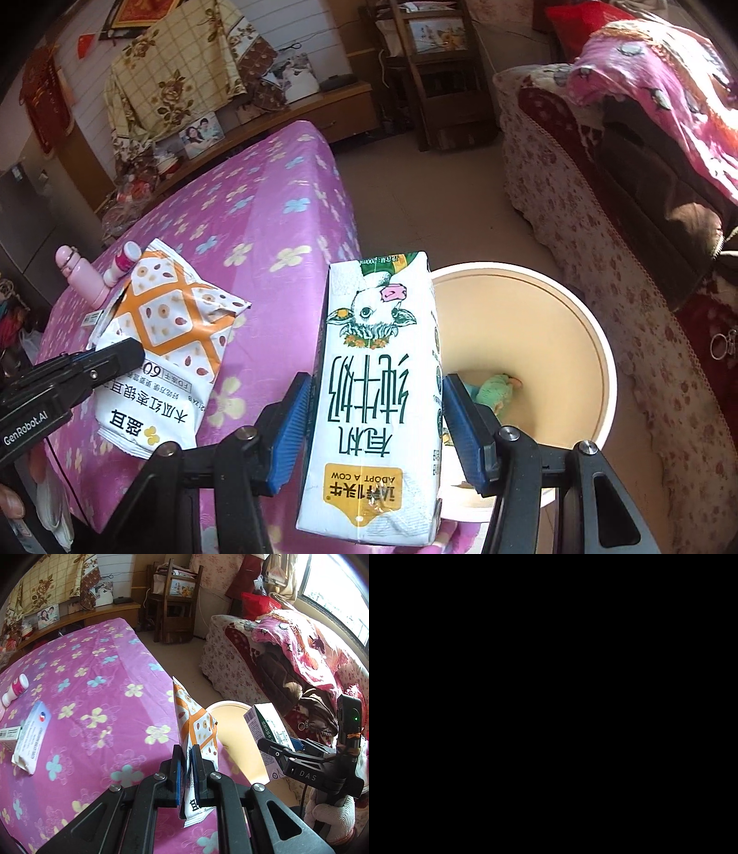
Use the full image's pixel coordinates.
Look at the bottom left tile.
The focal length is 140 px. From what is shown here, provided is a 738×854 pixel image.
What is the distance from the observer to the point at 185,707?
4.72 inches

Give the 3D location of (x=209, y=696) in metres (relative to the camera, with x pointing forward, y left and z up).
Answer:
(0.941, -0.172, 0.111)

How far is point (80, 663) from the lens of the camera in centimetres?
29.4

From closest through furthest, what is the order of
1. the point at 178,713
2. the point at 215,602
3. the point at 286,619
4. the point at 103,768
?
the point at 178,713 → the point at 103,768 → the point at 286,619 → the point at 215,602

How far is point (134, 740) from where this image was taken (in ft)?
0.661

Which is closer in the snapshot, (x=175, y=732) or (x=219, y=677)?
(x=175, y=732)

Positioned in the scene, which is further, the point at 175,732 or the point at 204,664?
the point at 204,664

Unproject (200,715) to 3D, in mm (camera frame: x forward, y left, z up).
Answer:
(136, -16, -2)

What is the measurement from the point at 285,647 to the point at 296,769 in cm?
55.4

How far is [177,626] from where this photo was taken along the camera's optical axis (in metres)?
1.194

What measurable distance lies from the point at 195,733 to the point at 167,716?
124 mm

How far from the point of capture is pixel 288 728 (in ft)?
1.668

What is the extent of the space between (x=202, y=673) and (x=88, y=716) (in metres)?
0.991

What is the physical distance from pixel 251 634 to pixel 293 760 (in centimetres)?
61.4

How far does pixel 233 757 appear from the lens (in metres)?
0.553

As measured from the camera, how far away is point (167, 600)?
0.988 metres

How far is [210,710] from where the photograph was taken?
38.3 centimetres
